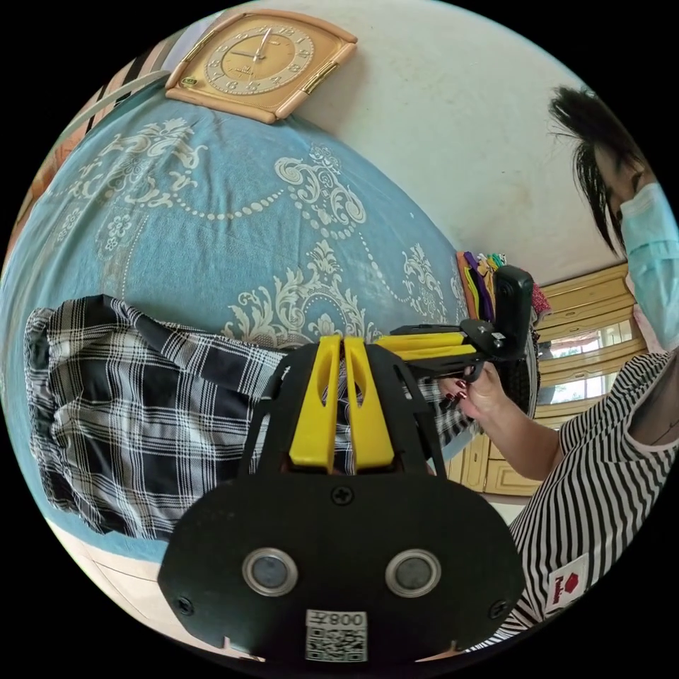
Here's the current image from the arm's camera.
From the lens, point (293, 218) is about 30.8cm away.
Comparing point (317, 224) and point (443, 243), the smaller distance from the camera belongs to point (317, 224).
Of point (478, 291) and point (201, 397), the shallower in depth is point (201, 397).
As far as I can tell, point (391, 216) is 53.3cm from the camera.
The estimated depth of point (455, 416) from the camera is 56.2cm.
The 3D distance between point (455, 416) and point (317, 224) comes to 65.9cm.
